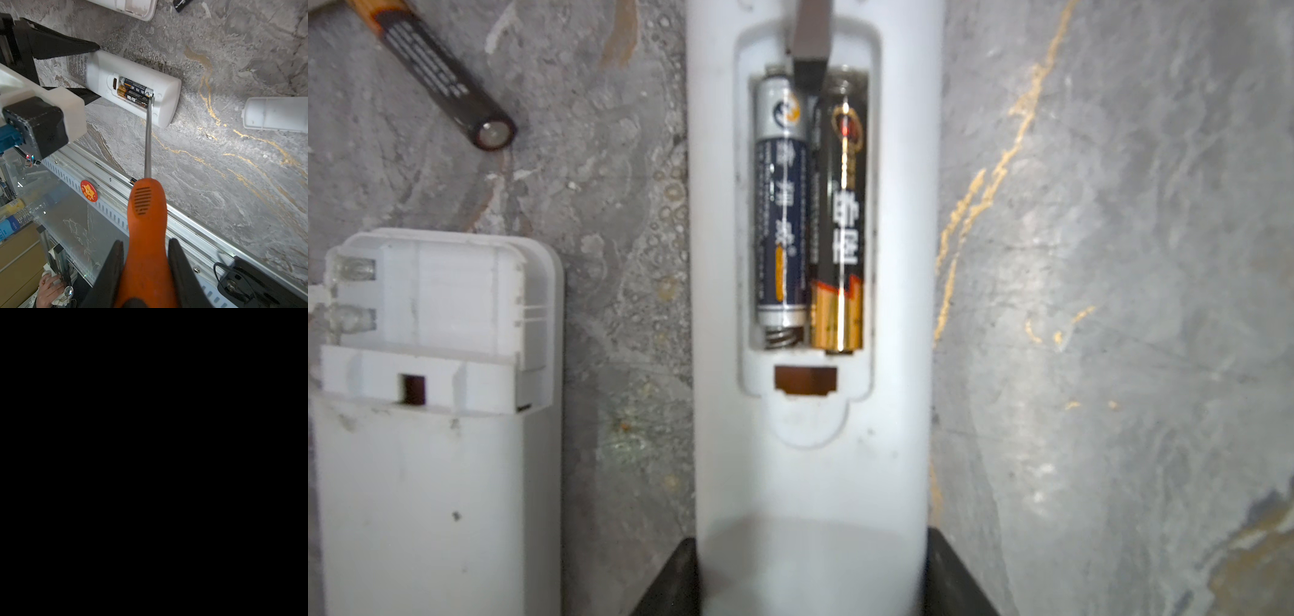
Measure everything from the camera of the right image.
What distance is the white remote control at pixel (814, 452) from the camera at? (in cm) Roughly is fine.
8 cm

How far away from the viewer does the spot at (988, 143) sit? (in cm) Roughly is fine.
9 cm

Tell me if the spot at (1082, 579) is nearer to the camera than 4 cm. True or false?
false

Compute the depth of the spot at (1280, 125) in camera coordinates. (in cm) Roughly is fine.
8 cm

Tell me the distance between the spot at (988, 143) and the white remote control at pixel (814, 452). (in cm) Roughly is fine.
7 cm

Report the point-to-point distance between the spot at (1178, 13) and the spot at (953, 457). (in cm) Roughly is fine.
10 cm

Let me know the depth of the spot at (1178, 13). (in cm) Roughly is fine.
8 cm

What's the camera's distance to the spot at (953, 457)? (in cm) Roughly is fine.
9 cm

